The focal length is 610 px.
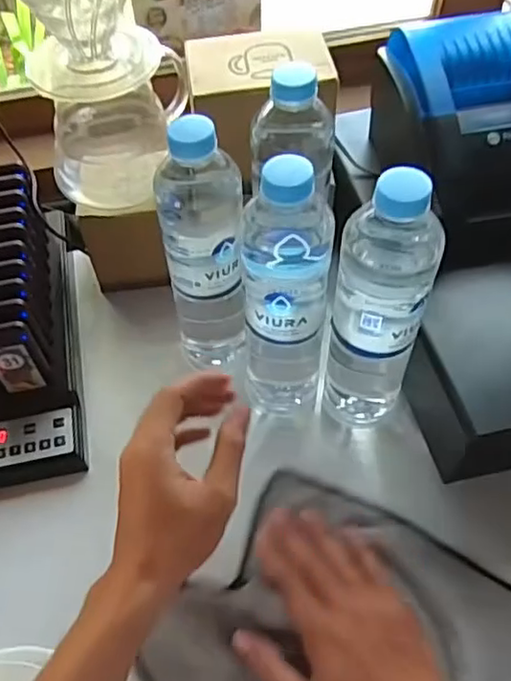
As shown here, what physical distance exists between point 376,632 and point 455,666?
0.195 feet

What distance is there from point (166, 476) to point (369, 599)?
0.568 feet

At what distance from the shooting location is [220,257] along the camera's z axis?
1.472ft

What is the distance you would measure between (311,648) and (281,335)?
0.212 m

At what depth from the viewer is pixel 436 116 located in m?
0.484

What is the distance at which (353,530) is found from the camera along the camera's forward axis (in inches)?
18.11

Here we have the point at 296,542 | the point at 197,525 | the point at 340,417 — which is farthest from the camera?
the point at 340,417

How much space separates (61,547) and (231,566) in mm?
140

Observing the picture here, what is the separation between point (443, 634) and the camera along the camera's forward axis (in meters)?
0.415

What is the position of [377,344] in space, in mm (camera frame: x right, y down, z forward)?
(84, 3, 431)

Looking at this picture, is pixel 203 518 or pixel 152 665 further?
pixel 152 665

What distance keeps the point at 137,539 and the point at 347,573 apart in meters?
0.165

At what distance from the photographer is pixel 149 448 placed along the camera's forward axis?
35.5 cm

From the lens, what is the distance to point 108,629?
323 mm

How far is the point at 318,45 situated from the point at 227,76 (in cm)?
8.0

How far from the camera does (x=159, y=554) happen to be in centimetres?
33.7

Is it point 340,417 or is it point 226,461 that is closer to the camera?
point 226,461

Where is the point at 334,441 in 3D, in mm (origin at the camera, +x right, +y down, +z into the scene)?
(66, 85, 517)

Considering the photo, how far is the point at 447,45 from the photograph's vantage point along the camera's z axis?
0.501 metres

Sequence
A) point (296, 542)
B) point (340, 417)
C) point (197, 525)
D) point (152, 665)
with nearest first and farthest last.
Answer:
1. point (197, 525)
2. point (152, 665)
3. point (296, 542)
4. point (340, 417)

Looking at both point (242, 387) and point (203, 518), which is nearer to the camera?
point (203, 518)

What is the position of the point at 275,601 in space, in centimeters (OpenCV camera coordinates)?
(1.3, 17.8, 41.3)

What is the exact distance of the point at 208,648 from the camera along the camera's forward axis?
41.0cm
